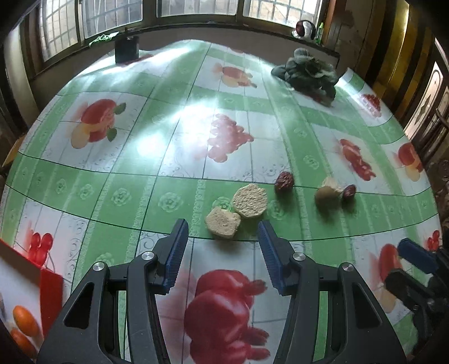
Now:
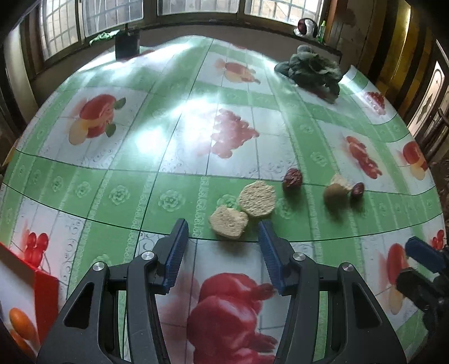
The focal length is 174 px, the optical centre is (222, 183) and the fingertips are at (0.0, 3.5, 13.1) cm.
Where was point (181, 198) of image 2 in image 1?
[179, 200]
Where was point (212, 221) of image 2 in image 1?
[208, 222]
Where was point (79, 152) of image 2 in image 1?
[81, 155]
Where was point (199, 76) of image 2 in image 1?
[196, 81]
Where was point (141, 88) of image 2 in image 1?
[141, 93]
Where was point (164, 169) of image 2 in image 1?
[163, 173]
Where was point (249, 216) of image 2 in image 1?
[241, 217]
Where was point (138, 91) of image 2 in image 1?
[137, 96]
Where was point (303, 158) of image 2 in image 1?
[296, 162]
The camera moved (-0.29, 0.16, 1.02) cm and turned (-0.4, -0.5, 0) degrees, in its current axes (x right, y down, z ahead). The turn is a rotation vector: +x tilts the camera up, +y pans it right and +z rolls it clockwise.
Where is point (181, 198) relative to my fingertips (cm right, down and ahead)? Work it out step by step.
Same point in image 1: (179, 200)
Lens distortion: small
Without the rotation = (179, 200) rotated by (0.4, 0.5, 0) degrees = (181, 199)
Parallax in y = 199 - 198 = 1 px, too small to triangulate
Depth: about 14.3 cm
Right of the camera = (x - centre x) * depth / focal length = (181 - 222) * 14.3 / 174 = -3.4 cm
Down from the camera = (y - centre y) * depth / focal length = (198 - 183) * 14.3 / 174 = 1.2 cm
Offset = (right, down, depth) - fingertips = (-3.4, 1.2, 14.3) - (0.0, 3.5, 13.1) = (-3.4, -2.3, 1.2) cm
If I closed now, would that point be between the fingertips? no
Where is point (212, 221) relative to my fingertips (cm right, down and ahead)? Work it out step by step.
Same point in image 1: (208, 222)
Lens distortion: small
Without the rotation = (208, 222) rotated by (0.4, 0.5, 0) degrees = (210, 221)
Parallax in x = 210 - 212 = -2 px, too small to triangulate
Depth: about 12.0 cm
Right of the camera = (x - centre x) * depth / focal length = (212 - 222) * 12.0 / 174 = -0.7 cm
Down from the camera = (y - centre y) * depth / focal length = (221 - 183) * 12.0 / 174 = 2.6 cm
Offset = (right, down, depth) - fingertips = (-0.7, 2.6, 12.0) - (0.0, 3.5, 13.1) = (-0.7, -0.9, -1.1) cm
If I closed now, would that point be between the fingertips? yes
